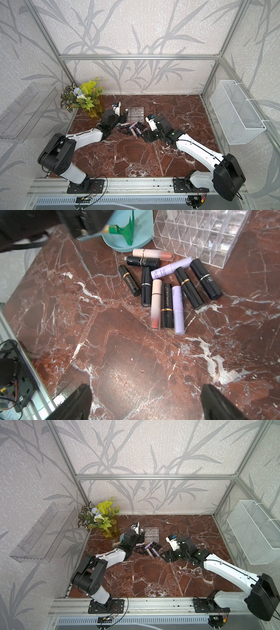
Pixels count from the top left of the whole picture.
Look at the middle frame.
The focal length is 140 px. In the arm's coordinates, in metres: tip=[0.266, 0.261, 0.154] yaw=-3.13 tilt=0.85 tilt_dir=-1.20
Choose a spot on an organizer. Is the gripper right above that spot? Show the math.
Organizer: at (208, 230)
Where the gripper would land: (179, 372)
Gap right in the image ~ 0.071 m
Gap up in the image ~ 0.228 m
Image right, in the arm's axes = (cos(yaw), sin(yaw)) = (cos(-3.13), sin(-3.13)) = (-1.000, -0.012)
Image up, in the arm's axes = (-sin(yaw), cos(yaw)) = (0.012, -1.000)
Move = gap right * image right + gap up * image up = 0.071 * (-1.000, -0.012) + 0.228 * (0.012, -1.000) = (-0.068, -0.229) m
Goal = tip + move = (0.266, 0.261) + (-0.068, -0.229) = (0.198, 0.032) m
Distance to move = sqrt((-0.068)**2 + (-0.229)**2) = 0.239 m
Lined up (within 0.02 m)? 0.239 >= 0.02, so no
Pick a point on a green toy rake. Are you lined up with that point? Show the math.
Green toy rake: at (125, 230)
Where the gripper would land: (179, 372)
Gap right in the image ~ -0.108 m
Gap up in the image ~ 0.300 m
Image right, in the arm's axes = (cos(yaw), sin(yaw)) = (cos(-3.13), sin(-3.13)) = (-1.000, -0.012)
Image up, in the arm's axes = (-sin(yaw), cos(yaw)) = (0.012, -1.000)
Move = gap right * image right + gap up * image up = -0.108 * (-1.000, -0.012) + 0.300 * (0.012, -1.000) = (0.112, -0.299) m
Goal = tip + move = (0.266, 0.261) + (0.112, -0.299) = (0.378, -0.038) m
Distance to move = sqrt(0.112**2 + (-0.299)**2) = 0.319 m
Lined up (within 0.02 m)? 0.319 >= 0.02, so no
